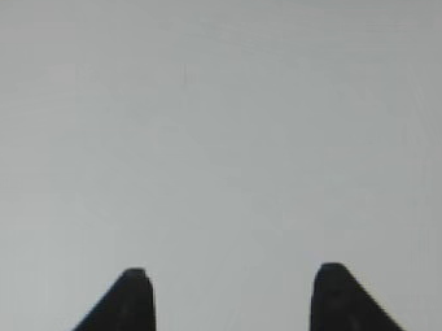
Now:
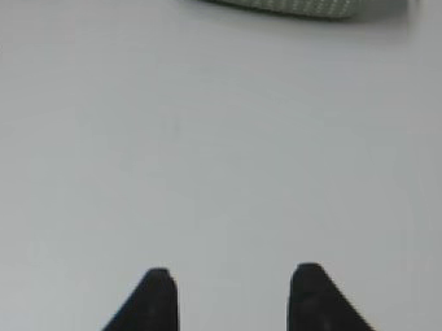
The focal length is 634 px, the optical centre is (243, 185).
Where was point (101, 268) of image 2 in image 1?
[109, 224]
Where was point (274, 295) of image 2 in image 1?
[283, 252]
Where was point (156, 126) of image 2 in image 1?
[163, 76]
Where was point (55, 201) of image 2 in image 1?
[61, 155]
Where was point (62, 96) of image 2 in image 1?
[67, 44]
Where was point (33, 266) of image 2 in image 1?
[40, 222]
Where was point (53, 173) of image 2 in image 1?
[59, 125]
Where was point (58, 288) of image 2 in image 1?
[66, 244]
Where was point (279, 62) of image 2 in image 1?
[292, 8]
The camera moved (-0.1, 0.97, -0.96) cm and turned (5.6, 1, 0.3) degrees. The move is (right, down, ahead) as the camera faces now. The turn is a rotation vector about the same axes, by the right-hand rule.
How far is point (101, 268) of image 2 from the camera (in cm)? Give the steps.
Match in image 1: (109, 224)
Lens distortion: small
Corrected for the turn = (109, 224) rotated by (-5.6, -1, -0.3) degrees = (96, 288)
Disparity in y = 288 − 268 = 20 px
Pixels from centre = 288 − 185 = 103 px
Depth = (focal length × move down − pixels from centre × move ahead) ÷ disparity = (634 × 0.97 − 103 × (-0.96)) ÷ 20 = (614.98 − (-98.88)) ÷ 20 = 713.86 ÷ 20 = 35.7 cm
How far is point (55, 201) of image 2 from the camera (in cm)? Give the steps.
Match in image 1: (61, 155)
Lens distortion: small
Corrected for the turn = (61, 155) rotated by (-5.6, -1, -0.3) degrees = (49, 218)
Disparity in y = 218 − 201 = 17 px
Pixels from centre = 218 − 185 = 33 px
Depth = (focal length × move down − pixels from centre × move ahead) ÷ disparity = (634 × 0.97 − 33 × (-0.96)) ÷ 17 = (614.98 − (-31.68)) ÷ 17 = 646.66 ÷ 17 = 38.0 cm
